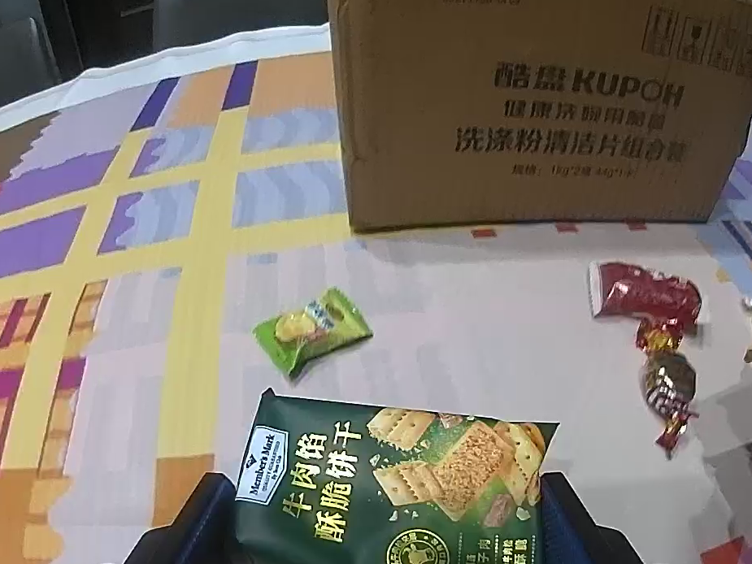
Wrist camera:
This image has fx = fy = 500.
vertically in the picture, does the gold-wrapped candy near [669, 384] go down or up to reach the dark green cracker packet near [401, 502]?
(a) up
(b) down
b
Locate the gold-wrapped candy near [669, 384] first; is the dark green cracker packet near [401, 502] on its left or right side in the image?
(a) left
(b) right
a
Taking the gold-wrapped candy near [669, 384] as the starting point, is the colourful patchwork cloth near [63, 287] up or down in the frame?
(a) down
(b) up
b
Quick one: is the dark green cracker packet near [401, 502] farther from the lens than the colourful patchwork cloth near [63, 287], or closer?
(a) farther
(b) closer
b
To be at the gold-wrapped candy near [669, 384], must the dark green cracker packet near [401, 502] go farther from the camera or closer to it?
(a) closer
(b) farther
b
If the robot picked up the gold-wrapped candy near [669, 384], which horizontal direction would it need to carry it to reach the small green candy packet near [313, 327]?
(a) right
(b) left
b
